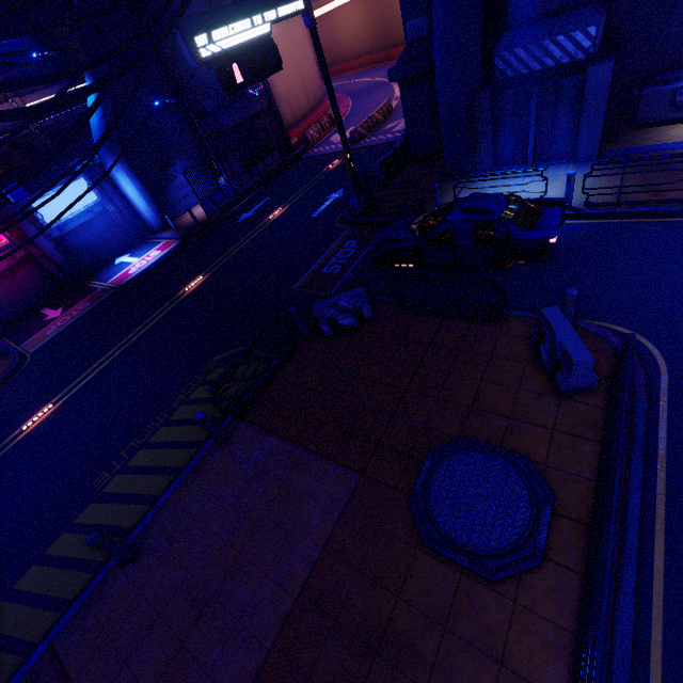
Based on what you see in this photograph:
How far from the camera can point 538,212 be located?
28.1 ft

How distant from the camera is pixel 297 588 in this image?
18.0 feet

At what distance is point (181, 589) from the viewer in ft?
19.8

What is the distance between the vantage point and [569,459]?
218 inches

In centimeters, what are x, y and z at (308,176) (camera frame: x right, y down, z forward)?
(-207, -1051, 2177)

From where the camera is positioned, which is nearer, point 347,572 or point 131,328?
point 347,572

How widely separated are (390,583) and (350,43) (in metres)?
68.4

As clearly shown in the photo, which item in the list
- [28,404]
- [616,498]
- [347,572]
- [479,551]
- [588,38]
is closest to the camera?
[616,498]

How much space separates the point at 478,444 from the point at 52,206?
82.6 feet

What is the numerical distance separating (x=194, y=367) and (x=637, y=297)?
11923 millimetres

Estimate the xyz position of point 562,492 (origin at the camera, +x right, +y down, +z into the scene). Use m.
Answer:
(3.41, 2.32, 5.25)

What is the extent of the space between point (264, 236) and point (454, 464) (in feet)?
47.7

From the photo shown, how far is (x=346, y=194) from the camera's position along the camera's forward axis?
17484 mm

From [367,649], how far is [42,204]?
23.3 feet

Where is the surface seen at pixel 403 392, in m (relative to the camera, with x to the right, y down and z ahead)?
(1.37, 1.11, 7.50)

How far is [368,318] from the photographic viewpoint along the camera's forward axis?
9492 millimetres

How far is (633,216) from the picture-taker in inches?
371

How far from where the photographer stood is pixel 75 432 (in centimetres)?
1055

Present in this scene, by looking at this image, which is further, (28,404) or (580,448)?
(28,404)

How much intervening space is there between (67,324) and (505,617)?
20586 millimetres

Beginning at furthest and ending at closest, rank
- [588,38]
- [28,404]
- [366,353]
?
1. [28,404]
2. [588,38]
3. [366,353]

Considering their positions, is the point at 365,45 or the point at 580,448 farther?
the point at 365,45

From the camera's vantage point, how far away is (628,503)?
4.91 meters
